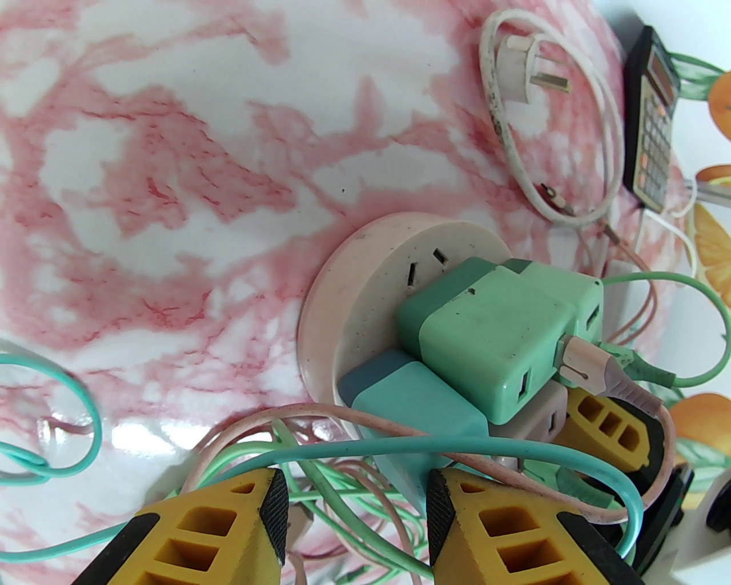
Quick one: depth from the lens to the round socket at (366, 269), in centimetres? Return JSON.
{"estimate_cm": 12.0}
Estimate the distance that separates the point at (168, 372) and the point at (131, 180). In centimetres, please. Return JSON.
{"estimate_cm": 6.6}
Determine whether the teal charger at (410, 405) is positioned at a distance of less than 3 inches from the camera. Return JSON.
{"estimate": false}
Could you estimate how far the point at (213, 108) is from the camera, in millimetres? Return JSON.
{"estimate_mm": 107}
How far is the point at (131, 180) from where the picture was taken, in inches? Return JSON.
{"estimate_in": 3.9}
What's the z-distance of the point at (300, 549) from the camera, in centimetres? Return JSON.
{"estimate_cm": 17.7}
